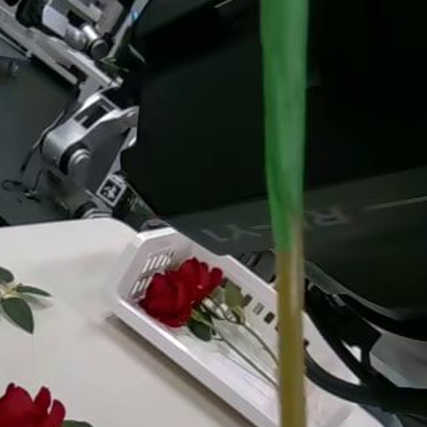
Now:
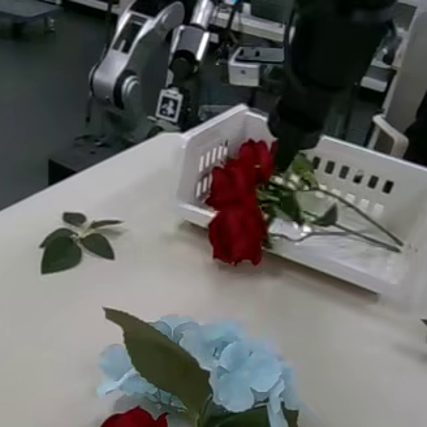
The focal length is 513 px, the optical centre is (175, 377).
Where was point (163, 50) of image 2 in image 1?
[118, 139]
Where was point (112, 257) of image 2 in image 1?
[31, 330]
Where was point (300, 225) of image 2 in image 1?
[220, 354]
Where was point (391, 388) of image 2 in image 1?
out of view
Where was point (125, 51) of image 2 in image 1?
[85, 126]
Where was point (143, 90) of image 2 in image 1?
[90, 166]
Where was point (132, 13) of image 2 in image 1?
[101, 97]
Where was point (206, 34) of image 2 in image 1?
hidden
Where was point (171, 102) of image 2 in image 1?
[114, 187]
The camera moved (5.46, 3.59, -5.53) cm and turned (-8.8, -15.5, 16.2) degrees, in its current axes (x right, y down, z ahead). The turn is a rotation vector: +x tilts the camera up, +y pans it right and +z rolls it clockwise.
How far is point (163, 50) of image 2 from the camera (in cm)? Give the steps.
Match in image 1: (118, 139)
Lens distortion: too large to triangulate
Depth by eye ~ 203.6 cm
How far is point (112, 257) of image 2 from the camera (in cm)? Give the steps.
Match in image 1: (31, 330)
Lens distortion: small
Corrected for the turn = (31, 330) rotated by (8.8, 15.5, -16.2) degrees = (152, 275)
Disparity in x = 152 - 112 = 40 px
Pixels from centre = 152 - 175 = -23 px
Depth = (focal length * move right - pixels from centre * move ahead) / disparity = (513 * 5.46 - (-23) * (-5.53)) / 40 = (2800.98 - 127.19) / 40 = 2673.79 / 40 = 66.8 cm
